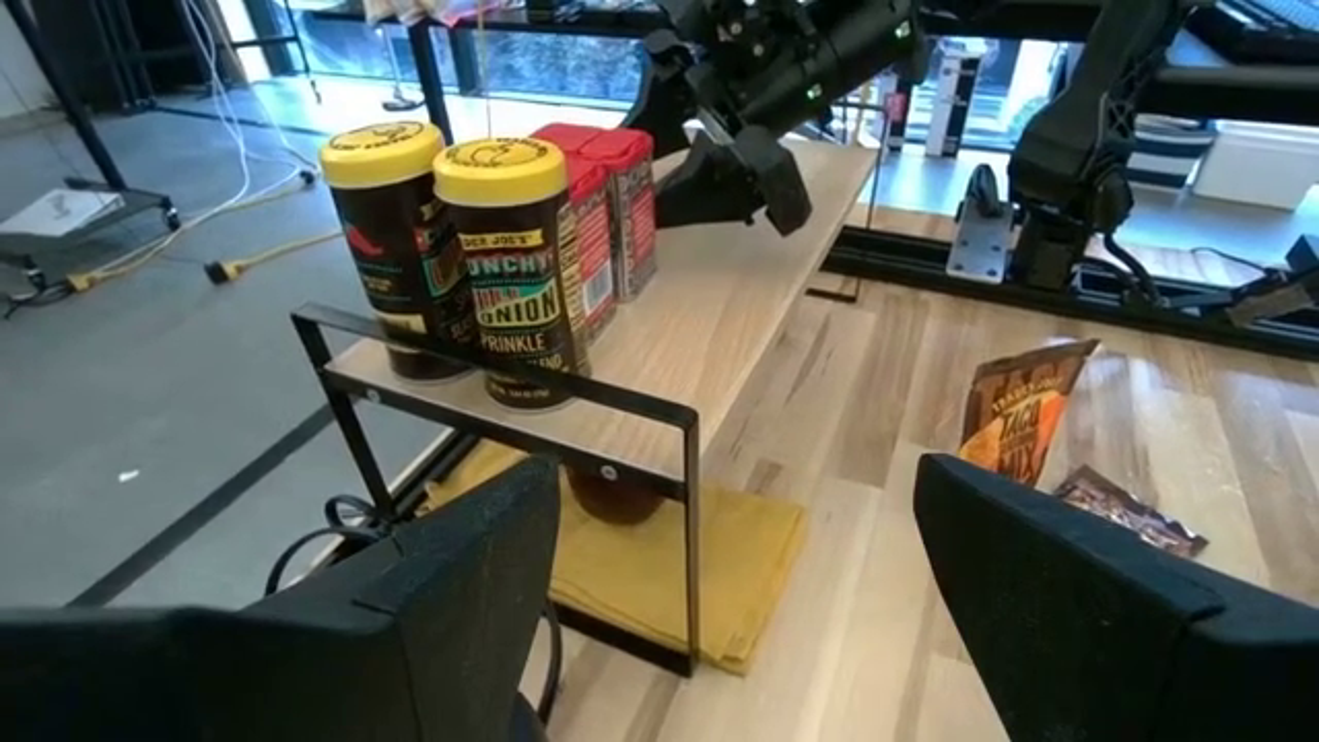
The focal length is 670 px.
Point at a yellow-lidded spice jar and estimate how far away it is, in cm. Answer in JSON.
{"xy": [501, 176], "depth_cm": 23.7}
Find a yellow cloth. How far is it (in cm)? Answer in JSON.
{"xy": [615, 580], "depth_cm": 39.2}
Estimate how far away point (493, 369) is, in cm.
28.2
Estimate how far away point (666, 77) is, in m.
0.418
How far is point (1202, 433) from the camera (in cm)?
48.9
